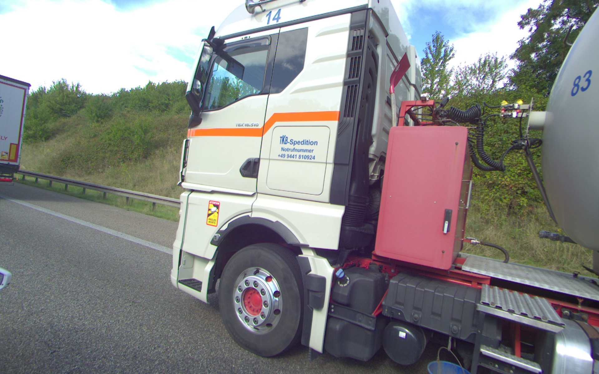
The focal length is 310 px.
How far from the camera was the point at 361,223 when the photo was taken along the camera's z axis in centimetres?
256

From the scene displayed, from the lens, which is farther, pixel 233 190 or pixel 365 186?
pixel 233 190

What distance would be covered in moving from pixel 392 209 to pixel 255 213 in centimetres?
124

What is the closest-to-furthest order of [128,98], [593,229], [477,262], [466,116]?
[593,229] < [466,116] < [477,262] < [128,98]

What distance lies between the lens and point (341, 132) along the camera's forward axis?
2.50m

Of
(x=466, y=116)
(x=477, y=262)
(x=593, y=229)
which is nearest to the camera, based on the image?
(x=593, y=229)

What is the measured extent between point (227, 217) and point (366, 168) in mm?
1451

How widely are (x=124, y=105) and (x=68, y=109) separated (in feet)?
41.6

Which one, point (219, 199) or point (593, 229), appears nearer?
point (593, 229)

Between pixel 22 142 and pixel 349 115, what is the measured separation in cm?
1284

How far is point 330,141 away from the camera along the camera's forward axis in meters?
2.55

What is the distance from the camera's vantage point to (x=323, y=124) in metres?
2.60

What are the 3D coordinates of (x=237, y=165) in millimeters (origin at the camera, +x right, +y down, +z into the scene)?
(-629, -286, 3069)

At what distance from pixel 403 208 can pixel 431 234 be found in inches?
11.3

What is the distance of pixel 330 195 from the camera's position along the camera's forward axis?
2536 millimetres

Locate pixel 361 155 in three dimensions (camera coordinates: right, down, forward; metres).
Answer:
(0.48, -0.31, 2.44)

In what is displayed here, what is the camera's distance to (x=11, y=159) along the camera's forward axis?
1052 cm

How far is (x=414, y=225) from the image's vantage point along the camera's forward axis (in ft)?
8.06

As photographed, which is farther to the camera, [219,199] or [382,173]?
[219,199]

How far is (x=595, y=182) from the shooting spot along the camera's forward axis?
7.01 feet

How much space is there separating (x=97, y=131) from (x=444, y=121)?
126 feet

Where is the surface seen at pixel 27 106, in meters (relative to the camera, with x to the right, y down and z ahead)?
(-9.44, -2.96, 10.62)

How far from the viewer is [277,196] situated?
112 inches
